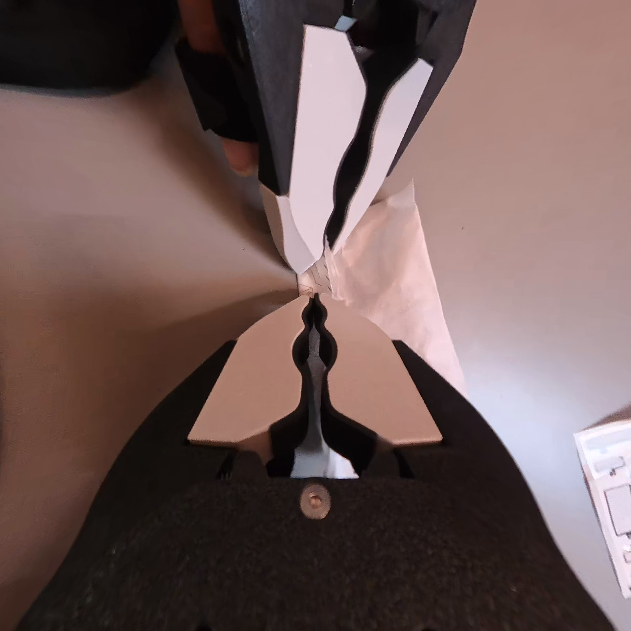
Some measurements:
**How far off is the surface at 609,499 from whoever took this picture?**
Depth: 161 mm.

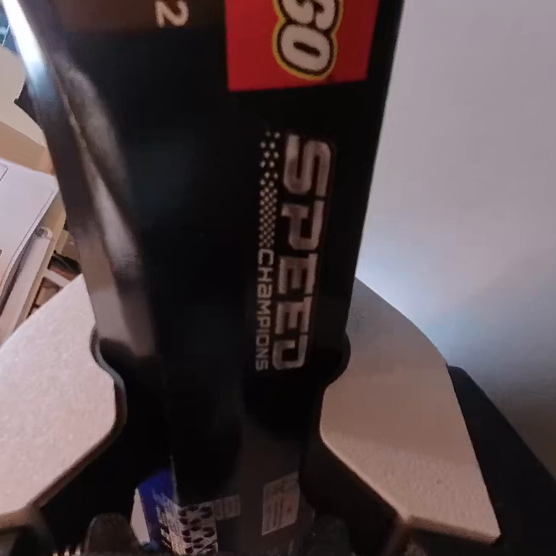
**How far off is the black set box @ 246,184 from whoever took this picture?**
Depth: 63 mm.

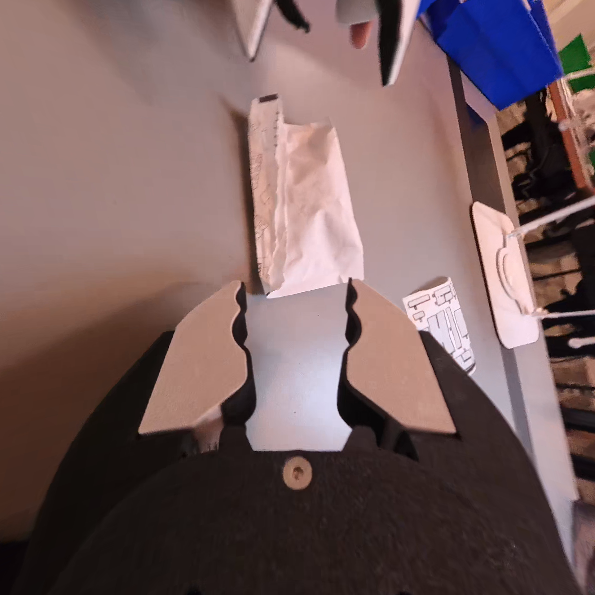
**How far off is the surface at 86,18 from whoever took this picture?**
Depth: 145 mm.

